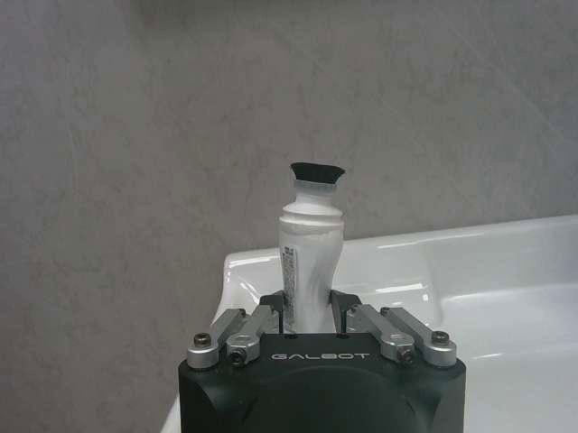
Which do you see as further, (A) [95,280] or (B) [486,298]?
(A) [95,280]

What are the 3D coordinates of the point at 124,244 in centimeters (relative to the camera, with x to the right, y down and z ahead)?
(-18.9, 2.6, 39.9)

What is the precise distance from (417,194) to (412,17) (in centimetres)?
16.9

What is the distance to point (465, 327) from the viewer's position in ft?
1.06

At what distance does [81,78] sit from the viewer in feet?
1.16

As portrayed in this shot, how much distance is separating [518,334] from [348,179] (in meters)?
0.21

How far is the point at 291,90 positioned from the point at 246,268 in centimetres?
18.5

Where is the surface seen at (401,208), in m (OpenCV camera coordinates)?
(0.117, -0.013, 0.376)

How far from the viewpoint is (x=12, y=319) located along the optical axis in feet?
1.41

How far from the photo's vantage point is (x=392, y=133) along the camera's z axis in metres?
0.36

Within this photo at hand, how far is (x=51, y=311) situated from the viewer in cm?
42.6

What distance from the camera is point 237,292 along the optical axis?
0.35 meters

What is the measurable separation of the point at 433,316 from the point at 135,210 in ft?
1.08

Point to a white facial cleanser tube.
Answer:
[312, 244]

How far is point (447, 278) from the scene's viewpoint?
362 mm

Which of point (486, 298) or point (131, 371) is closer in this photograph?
point (486, 298)

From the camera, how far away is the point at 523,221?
1.215ft
